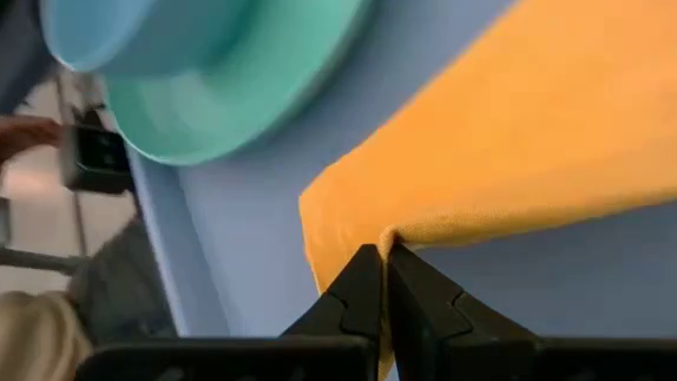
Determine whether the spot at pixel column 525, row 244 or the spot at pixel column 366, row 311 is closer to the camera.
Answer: The spot at pixel column 366, row 311
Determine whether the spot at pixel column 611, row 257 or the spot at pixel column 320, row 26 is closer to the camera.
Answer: The spot at pixel column 611, row 257
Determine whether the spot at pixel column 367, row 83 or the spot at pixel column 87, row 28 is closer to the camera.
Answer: The spot at pixel column 367, row 83
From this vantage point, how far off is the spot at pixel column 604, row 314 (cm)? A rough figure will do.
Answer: 13 cm
